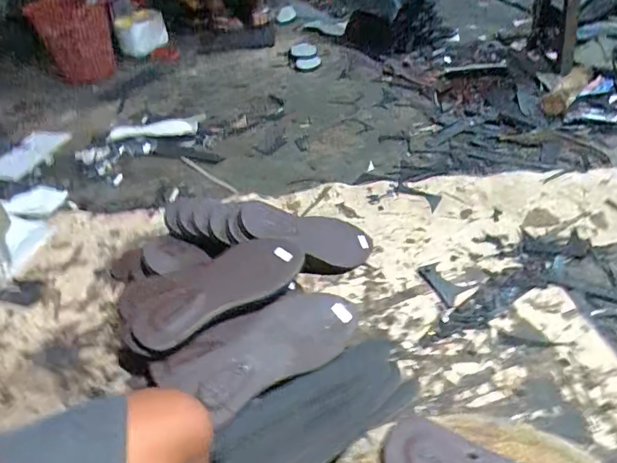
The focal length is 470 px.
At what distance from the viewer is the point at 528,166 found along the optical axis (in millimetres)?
1007

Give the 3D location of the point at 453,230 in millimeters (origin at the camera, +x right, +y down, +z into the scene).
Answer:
(262, -2, 839)

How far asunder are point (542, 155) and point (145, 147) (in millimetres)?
940

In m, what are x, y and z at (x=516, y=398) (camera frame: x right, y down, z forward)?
(0.259, 0.207, 0.579)

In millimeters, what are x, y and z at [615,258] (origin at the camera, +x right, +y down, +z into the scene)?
(498, 44, 757)

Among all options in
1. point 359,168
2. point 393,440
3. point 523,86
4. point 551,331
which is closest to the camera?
point 393,440

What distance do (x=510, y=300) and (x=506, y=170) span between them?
1.294 ft

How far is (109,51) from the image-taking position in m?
1.36

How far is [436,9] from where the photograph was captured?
1.89 meters

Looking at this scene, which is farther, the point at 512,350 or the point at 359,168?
the point at 359,168

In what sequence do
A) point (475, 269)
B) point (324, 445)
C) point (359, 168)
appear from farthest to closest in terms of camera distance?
1. point (359, 168)
2. point (475, 269)
3. point (324, 445)

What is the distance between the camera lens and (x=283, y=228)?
2.331 ft

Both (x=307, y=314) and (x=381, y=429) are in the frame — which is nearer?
(x=381, y=429)

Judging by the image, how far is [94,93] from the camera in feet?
5.10

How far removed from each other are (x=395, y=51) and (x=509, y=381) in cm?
155.6

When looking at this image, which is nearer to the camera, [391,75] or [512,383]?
[512,383]

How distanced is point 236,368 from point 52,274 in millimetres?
438

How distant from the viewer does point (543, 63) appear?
145.9 cm

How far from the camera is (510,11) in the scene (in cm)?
203.2

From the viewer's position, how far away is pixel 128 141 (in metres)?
1.23

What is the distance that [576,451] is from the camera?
1.457ft

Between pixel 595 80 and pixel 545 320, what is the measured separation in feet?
3.02

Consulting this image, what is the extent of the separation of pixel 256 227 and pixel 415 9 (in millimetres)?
1494
